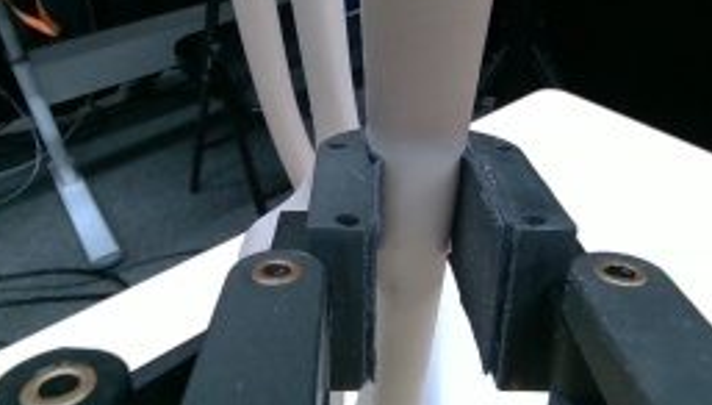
Find the depth of the point at column 137, row 267. Reply in plain English. The point at column 137, row 267 sits about 4.7 feet away.
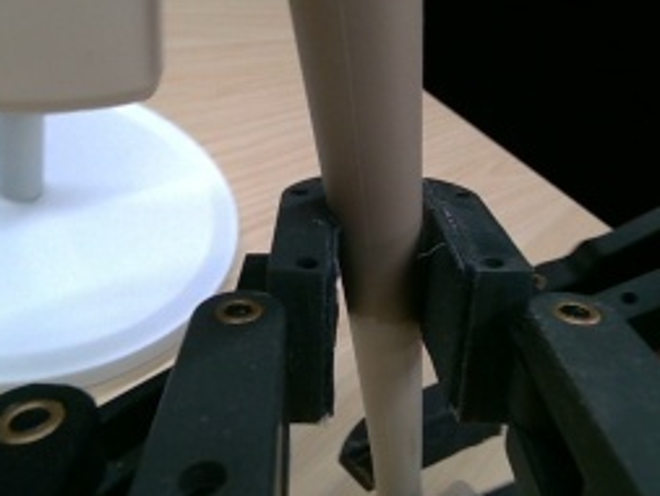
Find the depth of the point at column 251, row 48. Reply in plain English. The point at column 251, row 48 sits about 1.6 feet away.
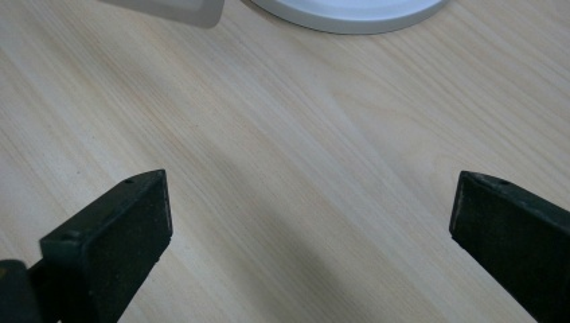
Find the depth of the point at column 547, row 260. Reply in plain English. The point at column 547, row 260 sits about 0.2 feet away.
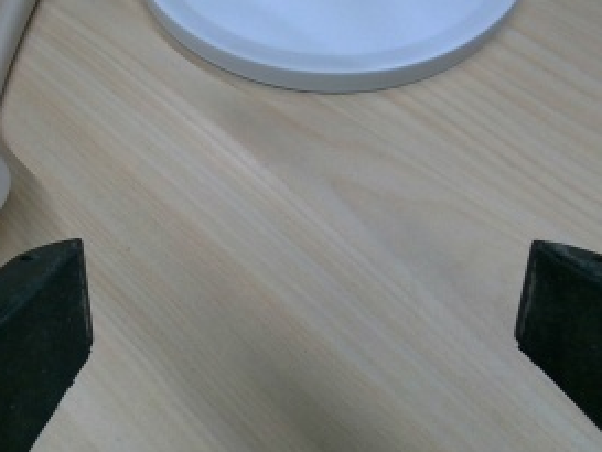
Find the depth of the point at column 481, row 327. Reply in plain English. The point at column 481, row 327 sits about 0.6 feet away.
